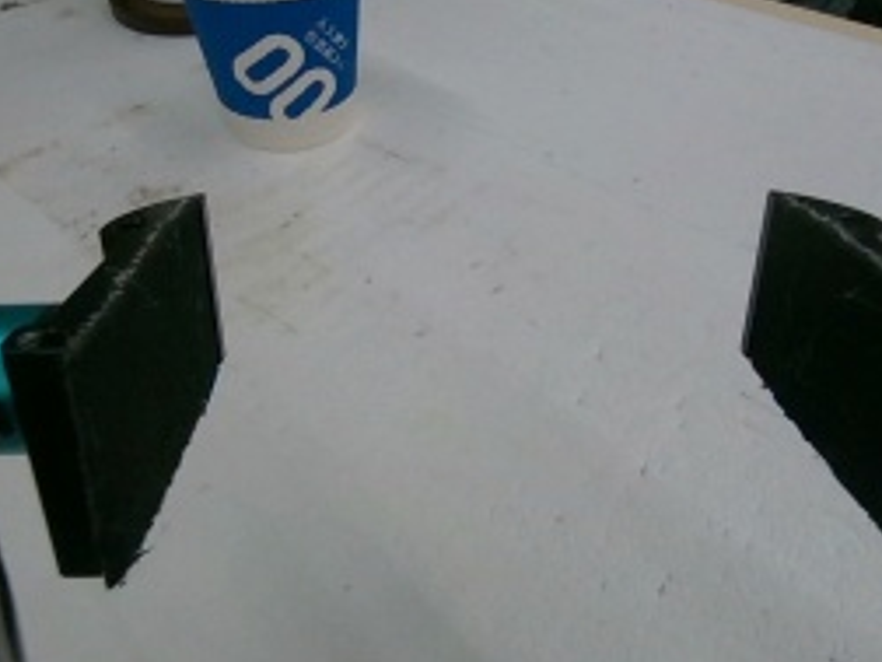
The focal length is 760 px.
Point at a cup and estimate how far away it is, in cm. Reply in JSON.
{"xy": [278, 15], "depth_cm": 28.4}
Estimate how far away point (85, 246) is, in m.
0.284
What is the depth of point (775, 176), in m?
0.305
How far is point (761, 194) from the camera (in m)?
0.297
